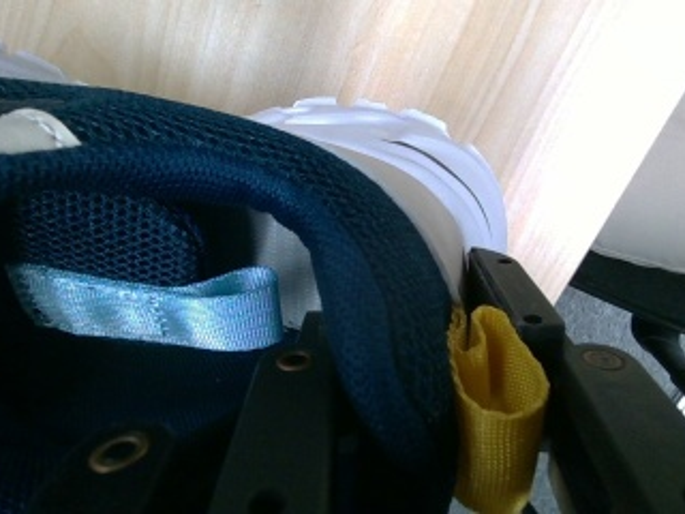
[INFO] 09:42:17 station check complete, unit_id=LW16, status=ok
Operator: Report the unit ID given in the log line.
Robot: LW16
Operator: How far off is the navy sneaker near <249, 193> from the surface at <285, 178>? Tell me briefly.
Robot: It comes to 0.007 m.
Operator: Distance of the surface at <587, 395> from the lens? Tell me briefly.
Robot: 0.062 m.
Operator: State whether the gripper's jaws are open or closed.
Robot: The gripper is partly open, with its jaws on either side of the shoe's heel collar.
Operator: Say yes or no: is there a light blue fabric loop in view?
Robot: Yes, there is.
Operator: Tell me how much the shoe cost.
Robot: Can't tell from the photo.
